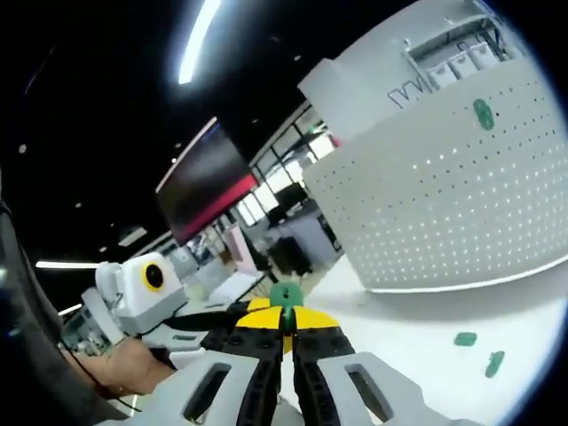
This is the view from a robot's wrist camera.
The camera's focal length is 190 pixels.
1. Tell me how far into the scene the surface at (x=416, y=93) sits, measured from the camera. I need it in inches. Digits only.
64.1
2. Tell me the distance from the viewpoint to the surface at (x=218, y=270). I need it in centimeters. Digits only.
428.5
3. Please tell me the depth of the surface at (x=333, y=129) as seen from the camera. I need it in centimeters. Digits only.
264.8
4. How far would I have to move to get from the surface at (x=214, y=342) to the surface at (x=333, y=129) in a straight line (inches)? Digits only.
120.0
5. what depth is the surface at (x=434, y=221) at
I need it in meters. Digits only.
0.257
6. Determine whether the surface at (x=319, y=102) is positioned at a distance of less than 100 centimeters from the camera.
No.
